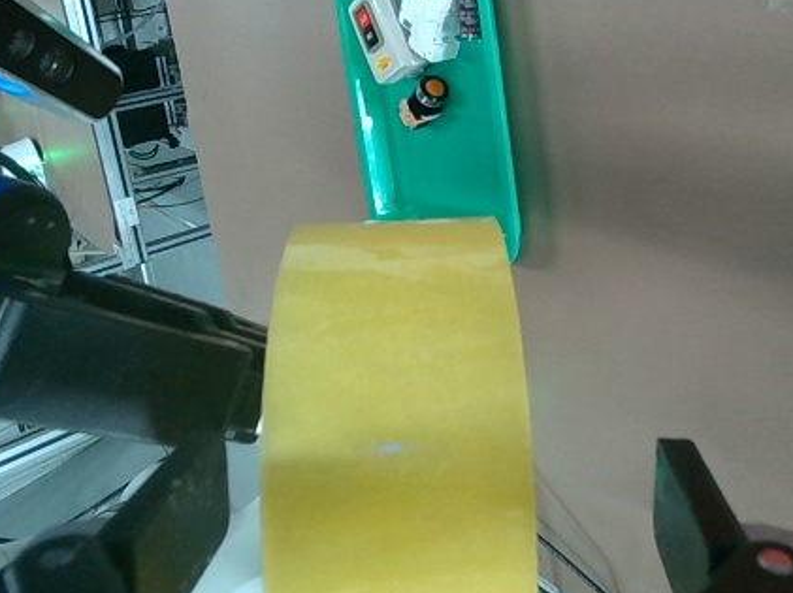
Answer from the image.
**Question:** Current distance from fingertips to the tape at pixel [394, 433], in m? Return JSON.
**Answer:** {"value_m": 0.035}

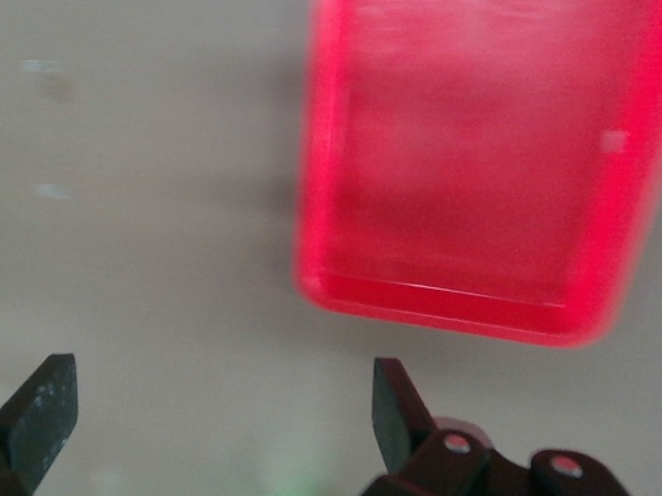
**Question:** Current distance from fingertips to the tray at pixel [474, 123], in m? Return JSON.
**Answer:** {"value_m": 0.330}

